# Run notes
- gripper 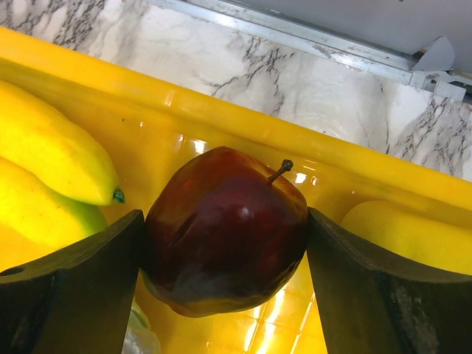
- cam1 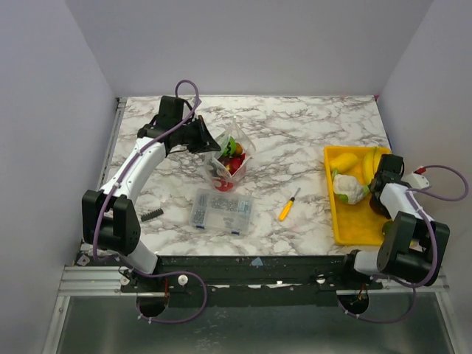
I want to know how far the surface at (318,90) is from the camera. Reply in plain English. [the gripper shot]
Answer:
About 18 cm.
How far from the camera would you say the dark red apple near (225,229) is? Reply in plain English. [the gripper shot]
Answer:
Estimated at 10 cm.
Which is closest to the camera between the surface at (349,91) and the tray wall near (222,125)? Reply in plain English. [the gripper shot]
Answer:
Looks like the tray wall near (222,125).
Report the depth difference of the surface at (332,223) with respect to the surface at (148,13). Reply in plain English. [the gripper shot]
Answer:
That's about -5 cm.
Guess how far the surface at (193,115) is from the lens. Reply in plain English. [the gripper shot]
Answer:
Somewhere near 12 cm.
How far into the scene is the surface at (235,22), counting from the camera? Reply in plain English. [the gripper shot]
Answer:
19 cm.
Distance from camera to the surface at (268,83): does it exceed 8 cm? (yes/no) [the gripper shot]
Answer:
yes
